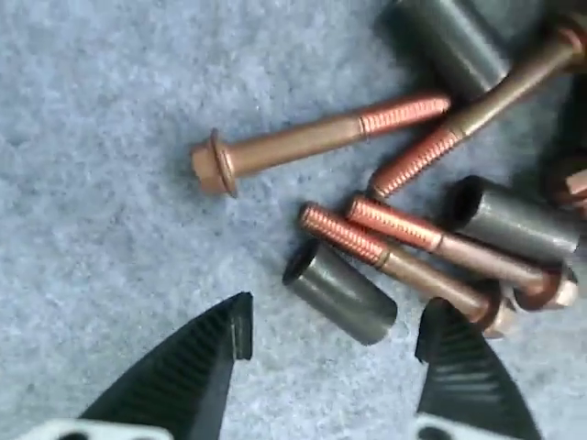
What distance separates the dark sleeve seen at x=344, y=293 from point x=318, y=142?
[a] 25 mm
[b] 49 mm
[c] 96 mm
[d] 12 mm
[b] 49 mm
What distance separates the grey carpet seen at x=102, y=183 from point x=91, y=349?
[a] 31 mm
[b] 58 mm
[b] 58 mm
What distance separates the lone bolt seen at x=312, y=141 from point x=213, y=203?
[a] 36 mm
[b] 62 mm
[a] 36 mm
